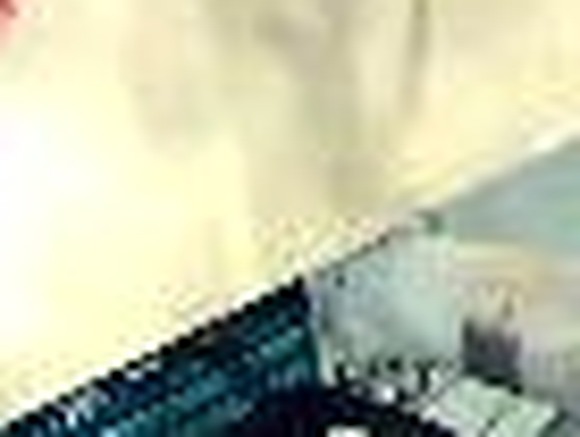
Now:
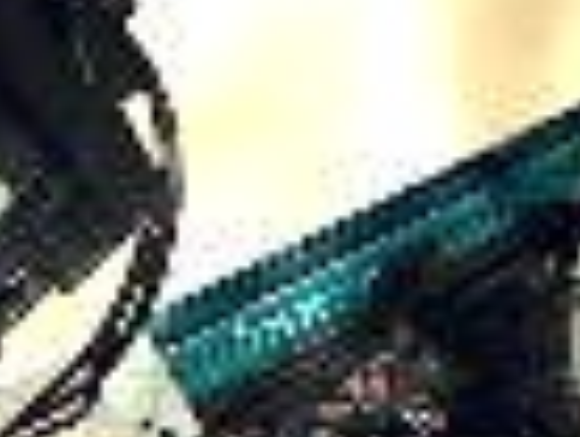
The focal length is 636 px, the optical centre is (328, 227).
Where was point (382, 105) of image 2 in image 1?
[60, 304]
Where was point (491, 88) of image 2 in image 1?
[176, 282]
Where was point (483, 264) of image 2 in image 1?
out of view
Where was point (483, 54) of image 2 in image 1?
[160, 253]
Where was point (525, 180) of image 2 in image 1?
[247, 369]
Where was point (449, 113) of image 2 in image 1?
[134, 309]
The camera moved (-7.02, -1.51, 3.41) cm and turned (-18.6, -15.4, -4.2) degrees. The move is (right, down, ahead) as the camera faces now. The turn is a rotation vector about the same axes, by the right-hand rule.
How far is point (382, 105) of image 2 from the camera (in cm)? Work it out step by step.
Same point in image 1: (60, 304)
Lens distortion: too large to triangulate
Depth ≈ 28.0 cm
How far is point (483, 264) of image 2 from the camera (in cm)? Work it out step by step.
Same point in image 1: out of view, so can't triangulate
Depth ≈ 44.1 cm
